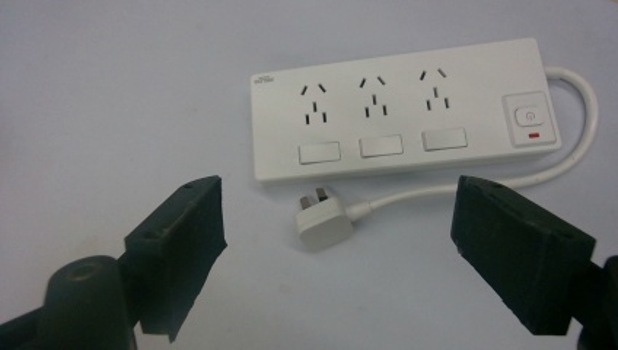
The white power strip at <440, 108>: how wide?
=> 86 mm
Before the grasp: does the plug at <322, 220> fit within a 10 mm grip aperture? Answer yes or no.
=> no
Calculate the distance from the white power strip at <440, 108> to the plug at <322, 220>.
=> 115 mm
Please tell me how long the white power strip at <440, 108> is.
=> 205 mm
What distance is the white power strip at <440, 108> from the camera at?
=> 223 mm
